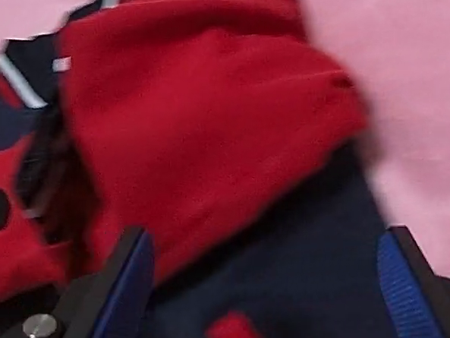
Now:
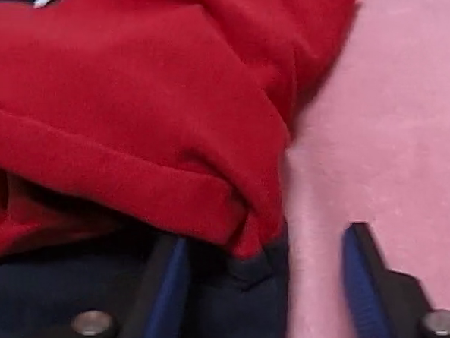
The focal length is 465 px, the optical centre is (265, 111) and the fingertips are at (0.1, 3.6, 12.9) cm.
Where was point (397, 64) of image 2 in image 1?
out of view
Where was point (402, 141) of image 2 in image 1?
[373, 13]
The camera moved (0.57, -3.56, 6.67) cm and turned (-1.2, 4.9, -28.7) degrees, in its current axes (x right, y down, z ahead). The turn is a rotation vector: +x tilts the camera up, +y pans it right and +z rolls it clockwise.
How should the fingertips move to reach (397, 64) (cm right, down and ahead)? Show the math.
In image 1: out of view, so can't triangulate
Depth ≈ 16.4 cm
Right of the camera ≈ 4.8 cm
Down from the camera ≈ -1.7 cm
From the fingertips = (right, down, depth) − fingertips = (4.8, -1.7, 16.4) − (0.1, 3.6, 12.9) = (4.7, -5.3, 3.5) cm
Between the fingers? no
